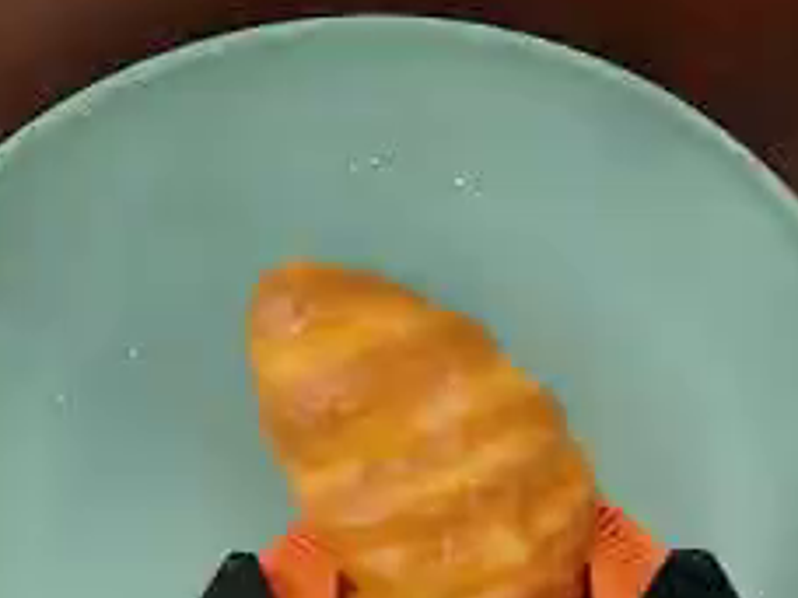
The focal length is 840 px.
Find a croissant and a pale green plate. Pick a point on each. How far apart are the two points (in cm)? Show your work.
Croissant: pixel (439, 477), depth: about 14.9 cm
Pale green plate: pixel (33, 477), depth: about 19.5 cm
Offset across the image: about 9.6 cm
Depth offset = 19.5 - 14.9 = 4.6 cm
Total distance = sqrt(offset across the image^2 + depth offset^2) = sqrt(9.6^2 + 4.6^2) = 10.6 cm
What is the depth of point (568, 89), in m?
0.177
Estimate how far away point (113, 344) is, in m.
0.190
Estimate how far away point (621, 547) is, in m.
0.165
